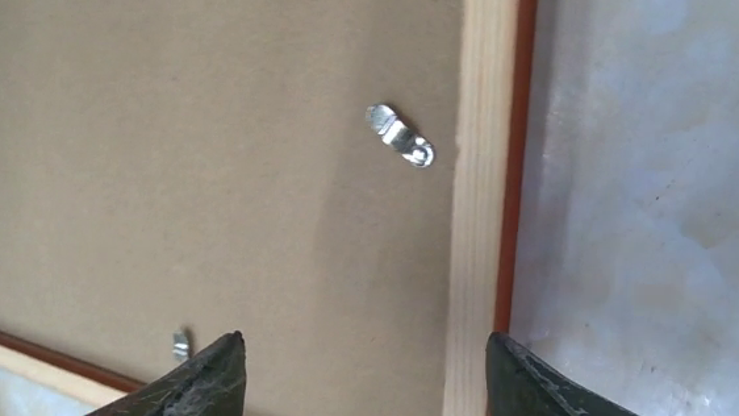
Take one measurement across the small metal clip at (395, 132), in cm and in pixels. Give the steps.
Actual span ≈ 2.6 cm
Endpoints: (368, 107), (429, 163)
Span in the image = √((429 − 368)² + (163 − 107)²) = 83 px
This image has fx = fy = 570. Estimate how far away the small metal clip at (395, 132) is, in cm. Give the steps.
Distance from the camera = focal length × actual span ÷ span in the image = 570 × 2.6 ÷ 83 = 17.9 cm
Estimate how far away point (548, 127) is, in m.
0.156
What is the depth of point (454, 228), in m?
0.164
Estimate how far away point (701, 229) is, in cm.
14.5
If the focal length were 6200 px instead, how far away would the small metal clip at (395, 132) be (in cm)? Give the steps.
Distance from the camera = focal length × actual span ÷ span in the image = 6200 × 2.6 ÷ 83 = 194.2 cm
